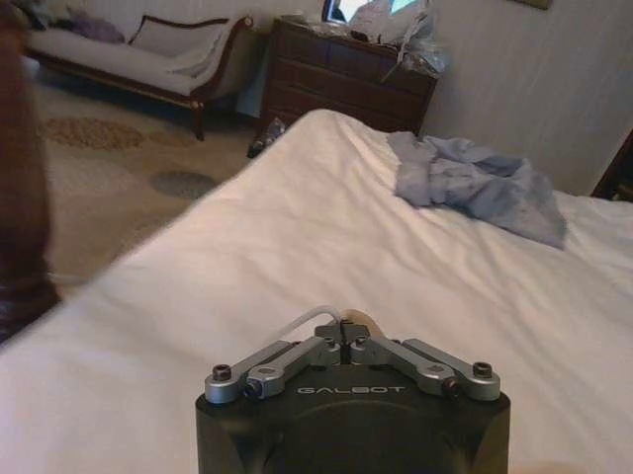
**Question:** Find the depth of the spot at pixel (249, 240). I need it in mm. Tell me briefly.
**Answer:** Roughly 514 millimetres from the viewpoint.

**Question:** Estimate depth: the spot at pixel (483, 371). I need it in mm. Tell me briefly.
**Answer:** 139 millimetres or so.

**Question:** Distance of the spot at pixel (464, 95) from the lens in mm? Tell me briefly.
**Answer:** Approximately 3036 millimetres.

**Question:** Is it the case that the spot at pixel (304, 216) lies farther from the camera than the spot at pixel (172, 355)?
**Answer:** yep

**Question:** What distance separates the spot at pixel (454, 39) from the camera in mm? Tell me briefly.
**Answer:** About 2882 millimetres.

